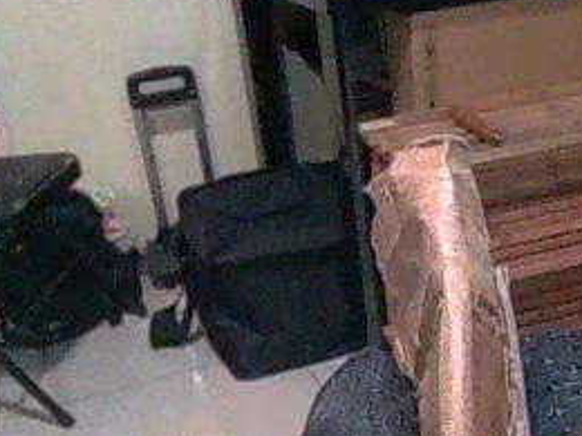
[request] In this picture, how far from the camera is the spot at <495, 153>? Use a full sentence.
[reply] The camera sees the spot at <495, 153> at a depth of 4.0 feet.
[request] What depth would a depth sensor at the camera report for the spot at <318, 1>? Use a full sentence.
[reply] Along the camera's viewing axis, the spot at <318, 1> is 4.6 feet out.
[request] From the camera, how far is the spot at <444, 184>? Use a full sentence.
[reply] The depth of the spot at <444, 184> is 0.3 feet.
[request] The spot at <482, 273> and the spot at <365, 137>: distance? Use a full sentence.
[reply] Measured in 3D, the distance from the spot at <482, 273> to the spot at <365, 137> is 4.2 feet.
[request] is the spot at <433, 325> closer than 0.2 feet to the camera
[reply] no
[request] distance from camera to the spot at <365, 137>? Use a full sentence.
[reply] The camera is separated from the spot at <365, 137> by 4.5 feet.
[request] What is the direct line distance between the spot at <318, 1> and the spot at <453, 68>? Use a full sentence.
[reply] The direct distance between the spot at <318, 1> and the spot at <453, 68> works out to 0.8 feet.
